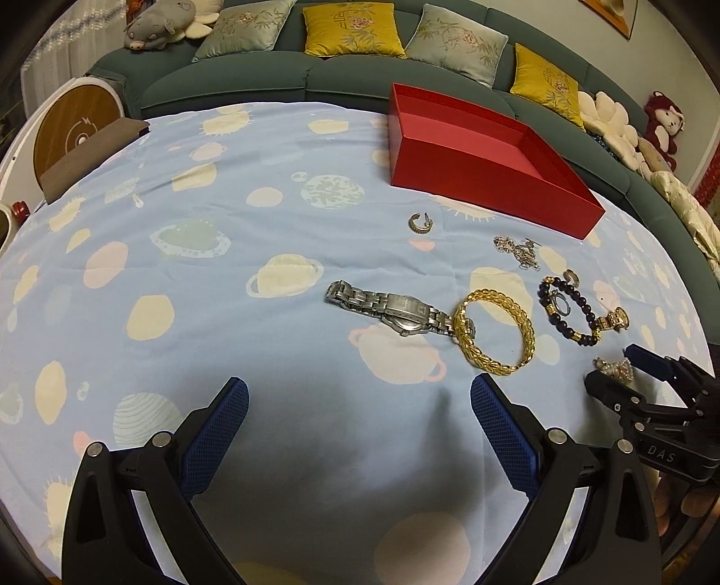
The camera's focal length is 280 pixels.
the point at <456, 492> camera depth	10 cm
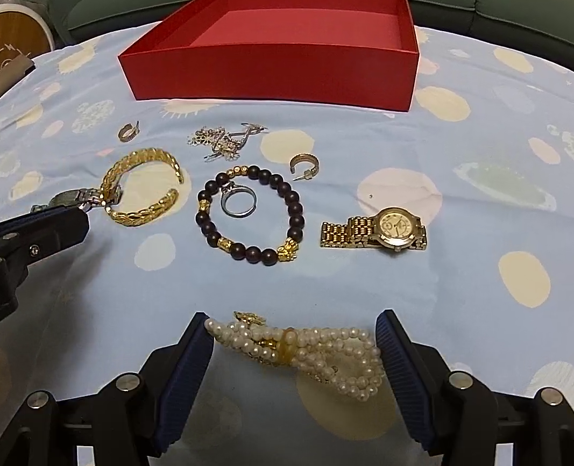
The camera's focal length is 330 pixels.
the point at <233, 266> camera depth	16 cm
